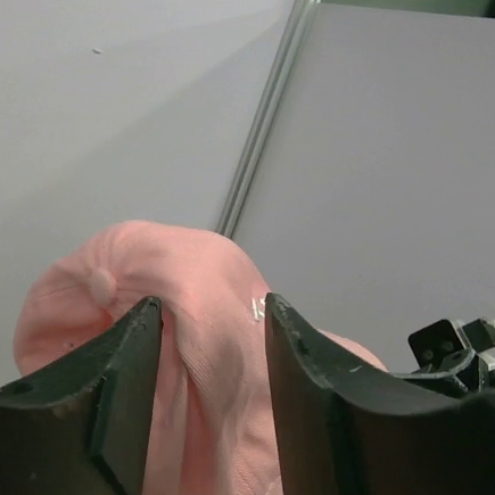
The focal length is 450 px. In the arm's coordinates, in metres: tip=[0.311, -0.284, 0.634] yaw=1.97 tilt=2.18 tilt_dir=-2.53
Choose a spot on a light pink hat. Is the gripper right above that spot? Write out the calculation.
Light pink hat: pixel (211, 456)
Spot straight below the gripper: (194, 356)
Error right in the image ~ 0.017 m
Error up in the image ~ -0.004 m
Image right, in the arm's axes = (cos(yaw), sin(yaw)) = (cos(1.97), sin(1.97)) = (-0.389, 0.921)
Image up, in the arm's axes = (-sin(yaw), cos(yaw)) = (-0.921, -0.389)
Move = error right * image right + error up * image up = 0.017 * (-0.389, 0.921) + (-0.004) * (-0.921, -0.389) = (-0.003, 0.017) m
Goal = tip + move = (0.311, -0.284) + (-0.003, 0.017) = (0.308, -0.267) m
Distance to move = sqrt((-0.003)**2 + 0.017**2) = 0.017 m
Lined up (within 0.02 m)? 0.017 < 0.02, so yes
